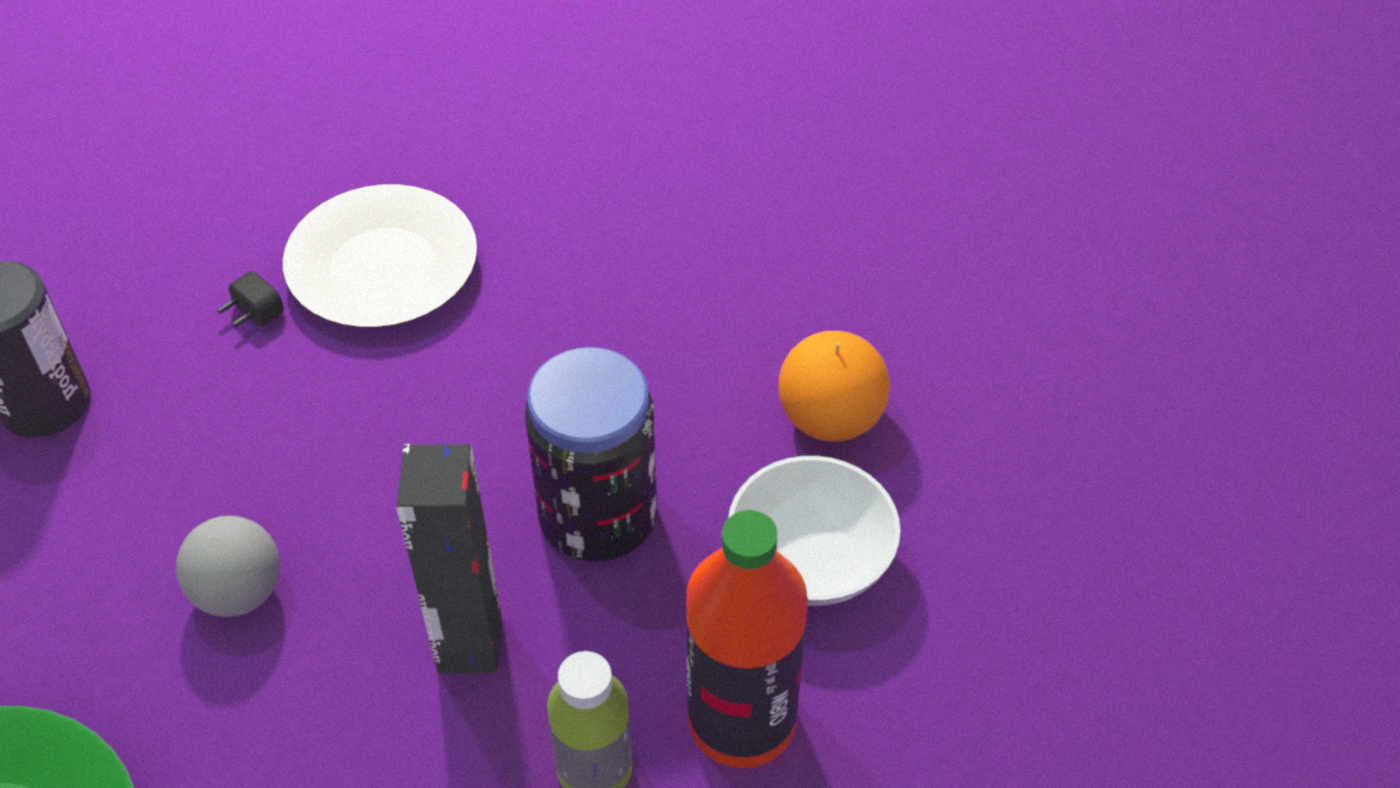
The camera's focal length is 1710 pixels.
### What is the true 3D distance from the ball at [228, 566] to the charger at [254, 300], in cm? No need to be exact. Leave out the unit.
26

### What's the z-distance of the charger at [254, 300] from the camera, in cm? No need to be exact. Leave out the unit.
127

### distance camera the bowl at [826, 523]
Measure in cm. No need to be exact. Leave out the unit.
117

